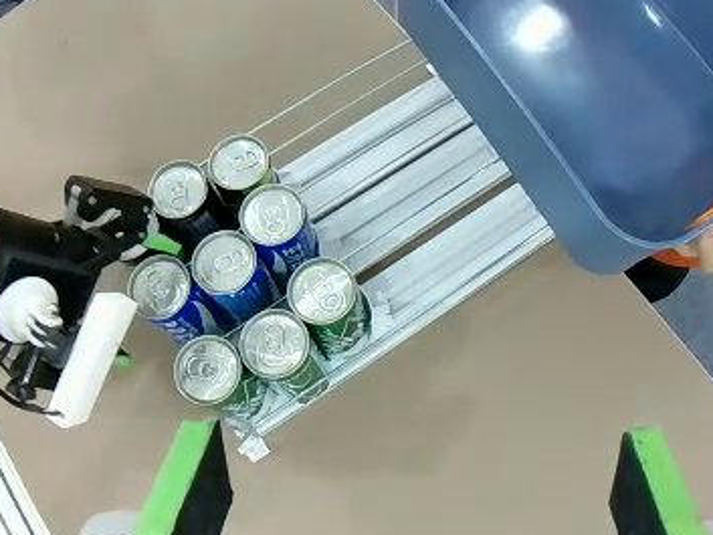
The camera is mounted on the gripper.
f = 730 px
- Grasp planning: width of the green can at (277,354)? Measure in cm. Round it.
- about 5 cm
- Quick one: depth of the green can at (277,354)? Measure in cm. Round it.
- about 52 cm
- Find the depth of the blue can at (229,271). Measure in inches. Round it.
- about 21 in
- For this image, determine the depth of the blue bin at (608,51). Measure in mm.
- about 537 mm
